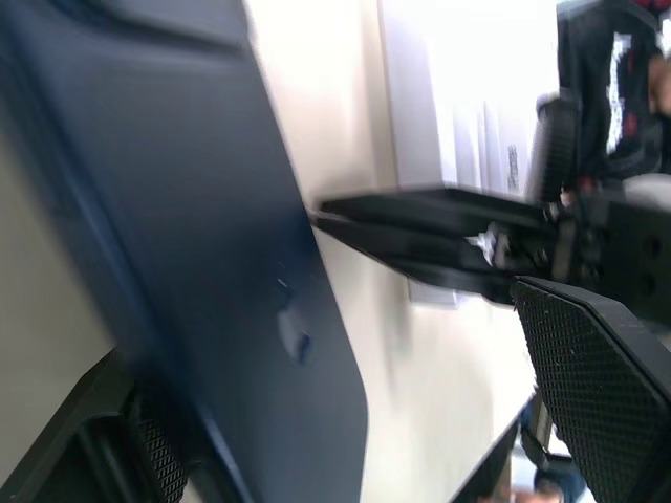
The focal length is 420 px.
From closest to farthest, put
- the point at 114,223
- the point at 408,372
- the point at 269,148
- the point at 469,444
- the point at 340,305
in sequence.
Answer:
the point at 114,223 < the point at 269,148 < the point at 340,305 < the point at 408,372 < the point at 469,444

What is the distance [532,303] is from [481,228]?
0.05 meters

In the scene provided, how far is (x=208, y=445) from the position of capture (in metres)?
0.07

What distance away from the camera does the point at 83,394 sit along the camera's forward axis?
6.2 centimetres

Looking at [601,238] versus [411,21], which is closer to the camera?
[601,238]

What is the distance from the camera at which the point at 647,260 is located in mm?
121

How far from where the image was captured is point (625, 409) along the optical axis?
0.06 meters

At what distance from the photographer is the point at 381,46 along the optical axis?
18.3cm

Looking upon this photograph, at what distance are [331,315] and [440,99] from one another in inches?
4.38

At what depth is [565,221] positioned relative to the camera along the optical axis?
0.13 metres

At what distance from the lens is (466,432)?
263mm

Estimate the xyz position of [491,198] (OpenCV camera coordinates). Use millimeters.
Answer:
(52, -18, 137)

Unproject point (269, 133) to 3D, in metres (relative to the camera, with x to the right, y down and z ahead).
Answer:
(-0.017, -0.032, 0.110)

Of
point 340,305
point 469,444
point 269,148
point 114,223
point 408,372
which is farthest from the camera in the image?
point 469,444

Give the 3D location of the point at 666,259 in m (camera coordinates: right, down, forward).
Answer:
(0.096, 0.002, 0.119)

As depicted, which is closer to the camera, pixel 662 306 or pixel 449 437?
pixel 662 306

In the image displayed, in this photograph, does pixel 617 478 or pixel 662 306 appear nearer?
pixel 617 478

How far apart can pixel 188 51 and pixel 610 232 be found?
12.6cm

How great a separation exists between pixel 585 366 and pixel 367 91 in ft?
0.46

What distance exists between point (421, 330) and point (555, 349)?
0.434 feet

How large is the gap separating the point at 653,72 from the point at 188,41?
3.810 ft

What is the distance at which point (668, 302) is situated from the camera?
0.12m

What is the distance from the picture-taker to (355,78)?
0.17m
